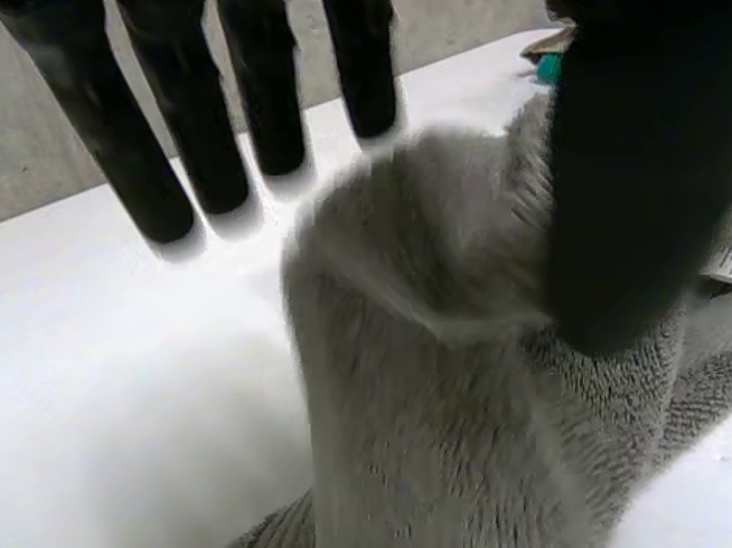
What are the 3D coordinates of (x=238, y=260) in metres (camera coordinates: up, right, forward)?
(0.009, -0.085, 0.409)

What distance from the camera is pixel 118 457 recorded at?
0.27 meters

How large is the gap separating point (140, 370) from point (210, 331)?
0.04 meters

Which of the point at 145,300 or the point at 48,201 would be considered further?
the point at 48,201

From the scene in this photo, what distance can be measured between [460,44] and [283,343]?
642mm

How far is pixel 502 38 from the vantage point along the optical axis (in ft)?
2.85

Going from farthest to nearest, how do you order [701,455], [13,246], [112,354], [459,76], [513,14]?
[513,14] → [459,76] → [13,246] → [112,354] → [701,455]

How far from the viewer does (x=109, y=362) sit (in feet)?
1.08

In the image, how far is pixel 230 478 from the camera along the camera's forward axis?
0.803 feet

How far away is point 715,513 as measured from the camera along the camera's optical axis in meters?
0.20

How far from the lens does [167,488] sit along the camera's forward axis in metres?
0.24

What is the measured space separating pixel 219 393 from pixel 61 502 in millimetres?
81

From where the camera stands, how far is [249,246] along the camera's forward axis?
42.6 centimetres

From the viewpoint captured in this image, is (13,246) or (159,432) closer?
(159,432)

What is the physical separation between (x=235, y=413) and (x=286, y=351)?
0.151ft

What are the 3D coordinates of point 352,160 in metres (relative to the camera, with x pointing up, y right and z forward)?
(0.098, -0.012, 0.534)

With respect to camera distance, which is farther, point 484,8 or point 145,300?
point 484,8

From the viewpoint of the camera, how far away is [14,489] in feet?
0.84

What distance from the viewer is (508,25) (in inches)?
34.32

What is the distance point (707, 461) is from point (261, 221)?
333 millimetres

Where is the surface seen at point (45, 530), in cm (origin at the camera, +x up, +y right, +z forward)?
(-10.2, -12.8, 23.6)

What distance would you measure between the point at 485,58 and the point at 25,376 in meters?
0.65

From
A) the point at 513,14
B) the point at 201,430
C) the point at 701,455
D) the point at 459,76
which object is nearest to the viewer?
the point at 701,455
